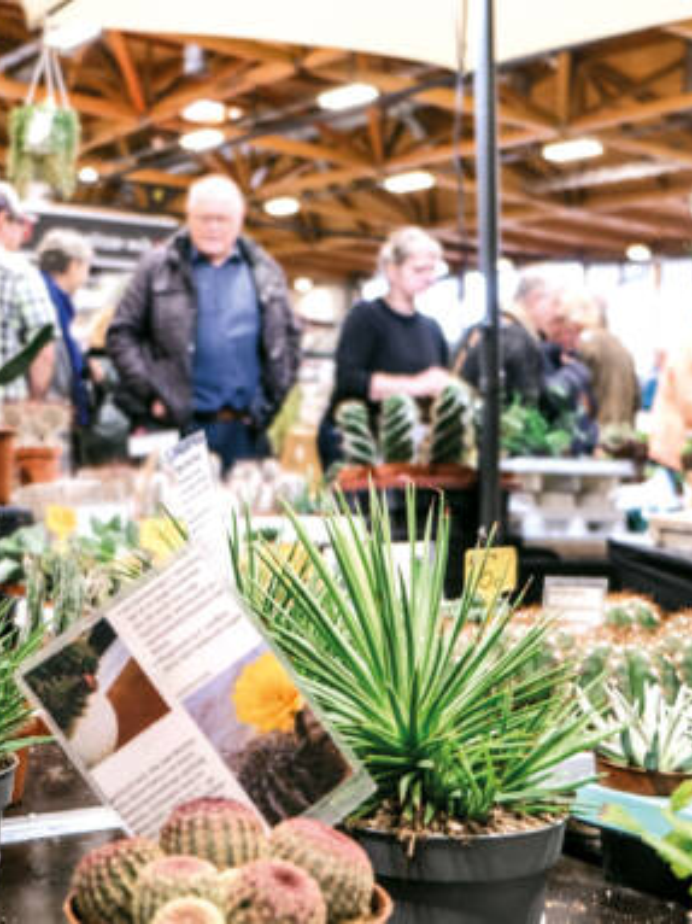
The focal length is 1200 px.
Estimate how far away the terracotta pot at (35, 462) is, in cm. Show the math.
Endpoints: (15, 465), (61, 465)
Actual span ≈ 12.9 cm
Span in the image = 61 - 15 = 46 px
Depth = focal length × actual span / span in the image = 1200 × 12.9 / 46 = 336.5 cm
